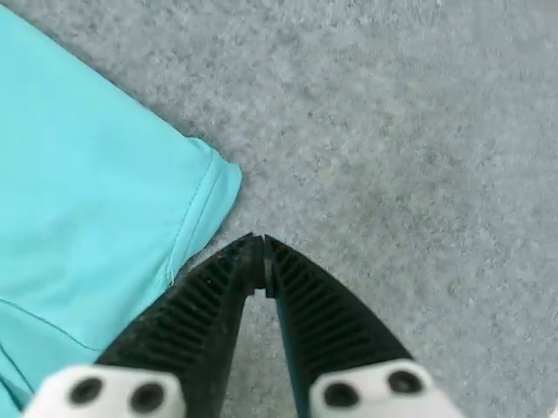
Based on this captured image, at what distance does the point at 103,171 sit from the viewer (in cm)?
21.3

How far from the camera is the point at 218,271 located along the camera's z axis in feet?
0.38

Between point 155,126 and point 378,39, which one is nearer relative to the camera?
point 155,126

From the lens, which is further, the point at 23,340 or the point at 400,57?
the point at 400,57

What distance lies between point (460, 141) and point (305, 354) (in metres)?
0.25

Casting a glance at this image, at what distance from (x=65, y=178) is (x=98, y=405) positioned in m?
0.17

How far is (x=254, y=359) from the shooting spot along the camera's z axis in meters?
0.27

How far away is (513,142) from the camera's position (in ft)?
0.99

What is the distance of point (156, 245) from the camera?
9.07 inches

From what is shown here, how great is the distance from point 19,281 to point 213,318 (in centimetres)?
16.6

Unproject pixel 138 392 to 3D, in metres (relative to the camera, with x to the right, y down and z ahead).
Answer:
(-0.025, 0.035, 0.074)

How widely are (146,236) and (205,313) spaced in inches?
5.57

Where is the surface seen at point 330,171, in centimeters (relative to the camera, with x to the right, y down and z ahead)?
(3.6, -2.1, 25.8)

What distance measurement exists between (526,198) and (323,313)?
293 mm

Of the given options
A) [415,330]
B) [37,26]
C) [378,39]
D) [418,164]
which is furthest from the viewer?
[415,330]

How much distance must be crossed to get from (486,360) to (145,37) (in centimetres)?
36.3

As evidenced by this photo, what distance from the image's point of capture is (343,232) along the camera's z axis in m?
0.27

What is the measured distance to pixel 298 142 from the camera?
246mm

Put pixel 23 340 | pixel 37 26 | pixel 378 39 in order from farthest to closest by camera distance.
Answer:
1. pixel 378 39
2. pixel 23 340
3. pixel 37 26

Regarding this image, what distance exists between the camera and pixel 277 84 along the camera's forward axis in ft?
0.77

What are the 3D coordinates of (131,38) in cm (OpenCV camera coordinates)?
(-7.4, -8.5, 20.6)

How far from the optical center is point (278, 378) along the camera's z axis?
0.904ft

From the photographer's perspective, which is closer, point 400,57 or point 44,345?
point 44,345
